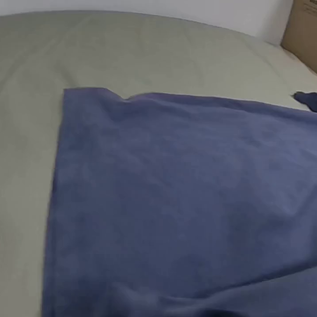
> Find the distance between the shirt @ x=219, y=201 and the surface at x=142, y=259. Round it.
Estimated: 8 cm.
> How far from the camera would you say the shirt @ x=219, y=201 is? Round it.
Looks like 20 cm.
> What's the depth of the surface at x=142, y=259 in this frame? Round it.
15 cm or so.
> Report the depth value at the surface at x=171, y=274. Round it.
Its depth is about 14 cm.
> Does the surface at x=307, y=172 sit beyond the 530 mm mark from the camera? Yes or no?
no
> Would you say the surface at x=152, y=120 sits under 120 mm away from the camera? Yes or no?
no
